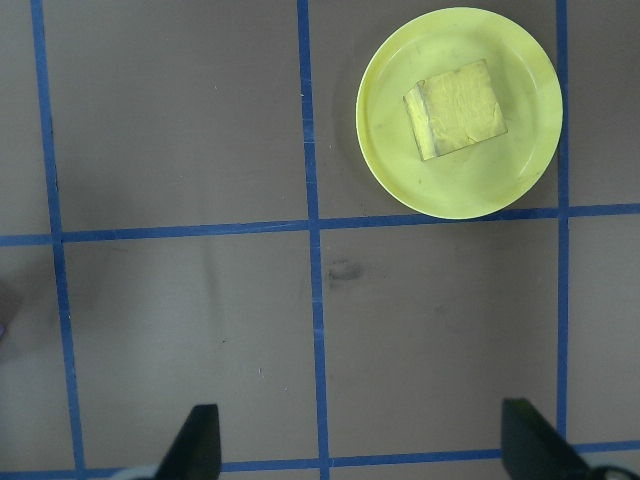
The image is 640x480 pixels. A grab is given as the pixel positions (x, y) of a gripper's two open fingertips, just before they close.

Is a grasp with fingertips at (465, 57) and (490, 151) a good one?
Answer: Yes

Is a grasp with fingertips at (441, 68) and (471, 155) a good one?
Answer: Yes

